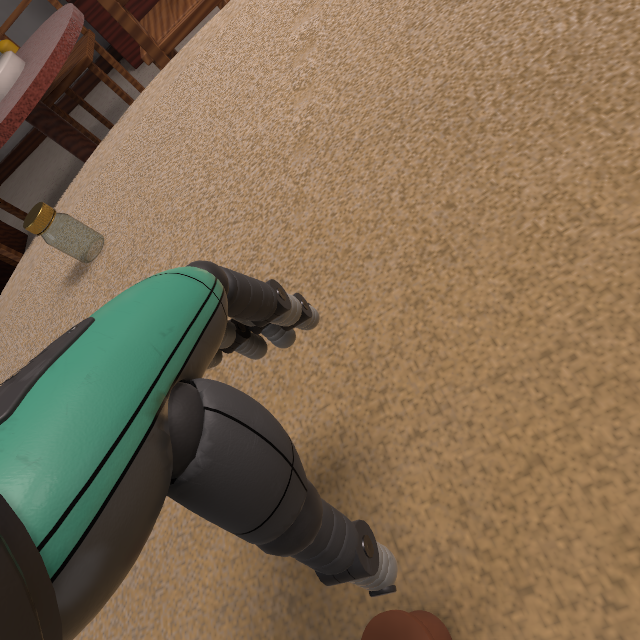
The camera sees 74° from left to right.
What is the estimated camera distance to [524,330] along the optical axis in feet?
0.831

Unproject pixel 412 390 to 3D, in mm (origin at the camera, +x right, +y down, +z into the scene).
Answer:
(60, 46, 276)

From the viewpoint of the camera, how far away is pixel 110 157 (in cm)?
76.1

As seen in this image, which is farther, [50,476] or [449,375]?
[449,375]

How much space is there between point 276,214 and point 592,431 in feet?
1.069

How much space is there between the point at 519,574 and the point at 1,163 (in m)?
5.438

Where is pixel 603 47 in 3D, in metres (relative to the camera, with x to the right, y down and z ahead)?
(0.203, -0.195, 0.304)

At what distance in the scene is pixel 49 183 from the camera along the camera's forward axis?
3477mm

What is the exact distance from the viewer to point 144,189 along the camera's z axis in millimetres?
626

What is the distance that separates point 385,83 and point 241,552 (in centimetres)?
43.4

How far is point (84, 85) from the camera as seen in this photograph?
3.918 meters

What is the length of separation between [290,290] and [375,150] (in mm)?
152

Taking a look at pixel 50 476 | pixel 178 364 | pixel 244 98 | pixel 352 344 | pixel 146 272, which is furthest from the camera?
pixel 244 98

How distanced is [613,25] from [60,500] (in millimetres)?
425

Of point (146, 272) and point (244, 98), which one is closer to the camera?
point (146, 272)

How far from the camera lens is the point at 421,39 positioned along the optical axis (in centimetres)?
42.0

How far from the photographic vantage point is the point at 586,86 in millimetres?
298

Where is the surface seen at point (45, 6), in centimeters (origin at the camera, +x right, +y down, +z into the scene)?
(-225.6, -257.6, 348.4)

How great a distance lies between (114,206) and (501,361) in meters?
0.625

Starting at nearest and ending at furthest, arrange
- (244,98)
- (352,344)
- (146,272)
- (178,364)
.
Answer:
(178,364), (352,344), (146,272), (244,98)

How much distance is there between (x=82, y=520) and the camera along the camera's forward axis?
67mm

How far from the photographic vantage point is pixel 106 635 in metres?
0.328
